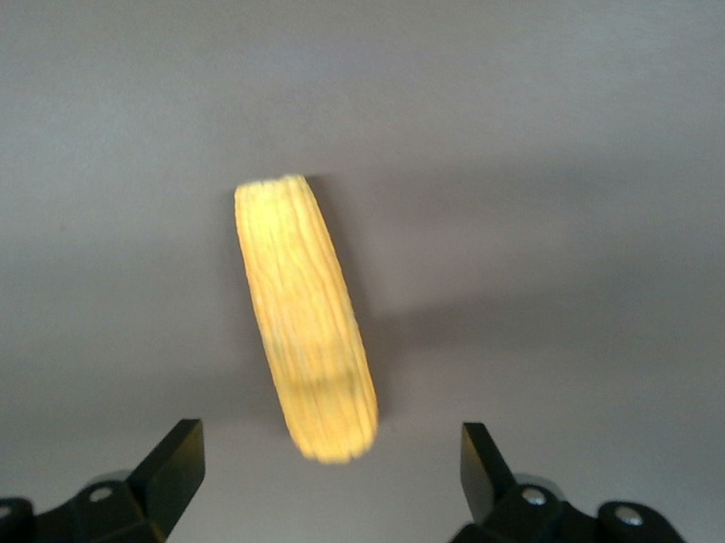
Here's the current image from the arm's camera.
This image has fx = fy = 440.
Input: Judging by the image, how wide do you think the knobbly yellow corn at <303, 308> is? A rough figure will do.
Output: 5 cm.
